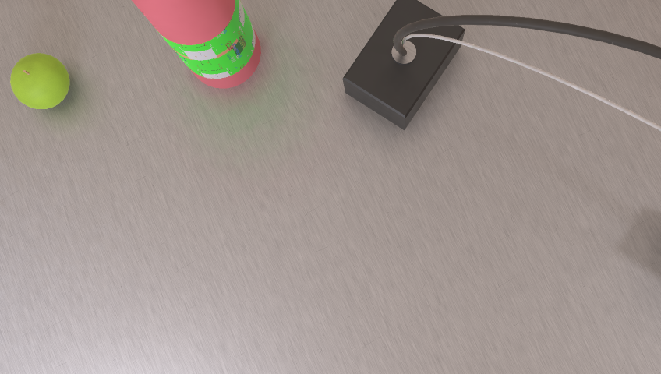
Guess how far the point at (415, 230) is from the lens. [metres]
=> 0.875 metres
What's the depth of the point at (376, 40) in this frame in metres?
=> 0.846 metres
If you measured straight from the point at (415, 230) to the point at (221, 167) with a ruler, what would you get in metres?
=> 0.235 metres
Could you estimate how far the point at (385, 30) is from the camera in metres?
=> 0.847 metres
